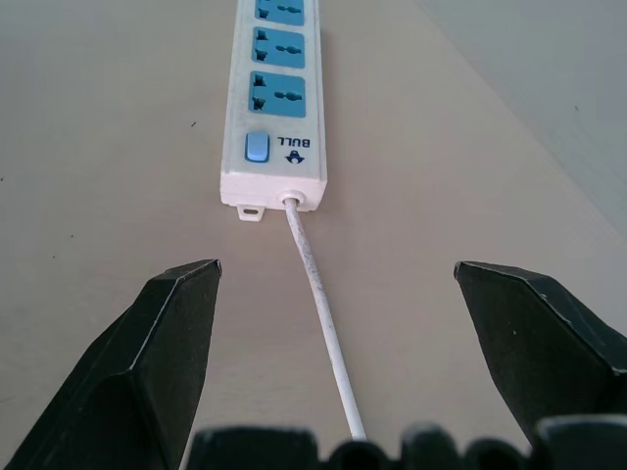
* **point (x=200, y=313) range from camera:** 88mm
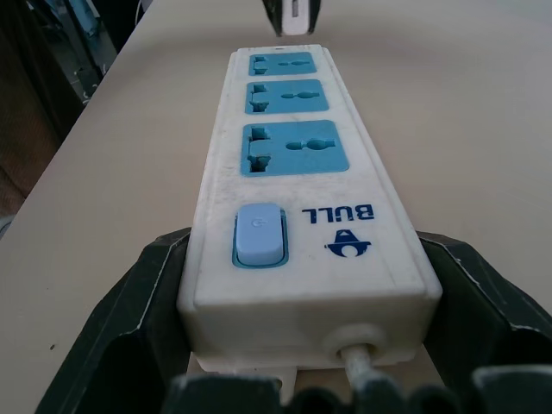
* **point (x=340, y=147) range from camera:** 109mm
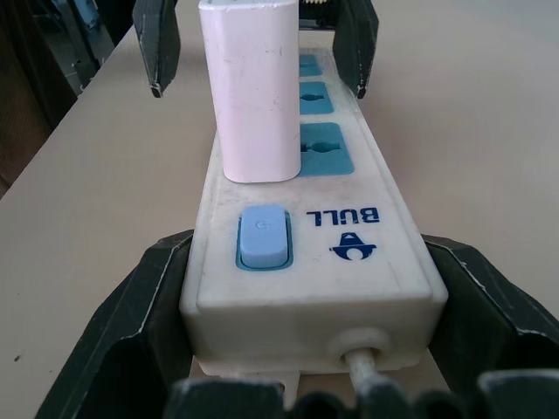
* **point (x=323, y=58) range from camera:** 181mm
